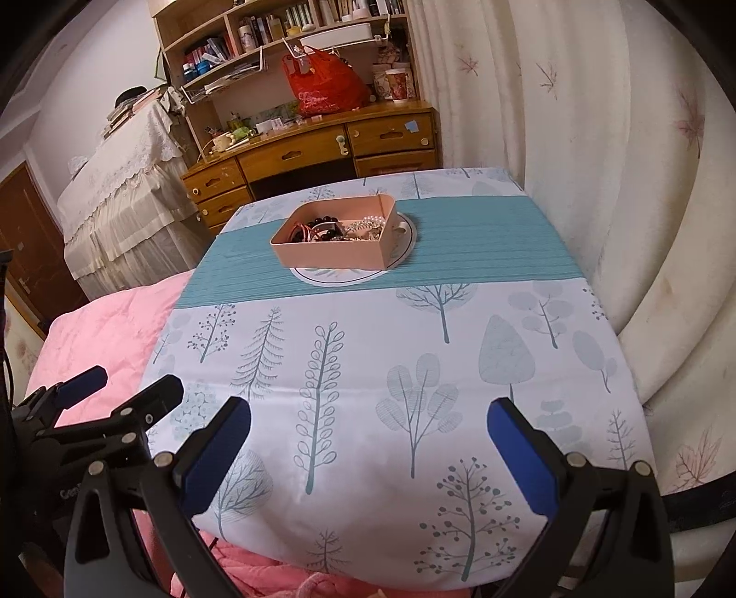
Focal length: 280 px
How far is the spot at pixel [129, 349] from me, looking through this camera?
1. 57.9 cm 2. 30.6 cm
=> 1. 57.9 cm
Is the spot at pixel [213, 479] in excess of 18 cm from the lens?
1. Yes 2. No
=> 2. No
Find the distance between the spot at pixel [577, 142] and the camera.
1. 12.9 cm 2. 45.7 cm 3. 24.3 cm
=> 3. 24.3 cm
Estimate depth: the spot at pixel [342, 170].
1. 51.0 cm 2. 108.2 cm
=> 2. 108.2 cm
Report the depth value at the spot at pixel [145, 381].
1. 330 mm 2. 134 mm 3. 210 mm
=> 1. 330 mm
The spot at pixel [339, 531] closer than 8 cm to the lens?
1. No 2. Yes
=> 1. No
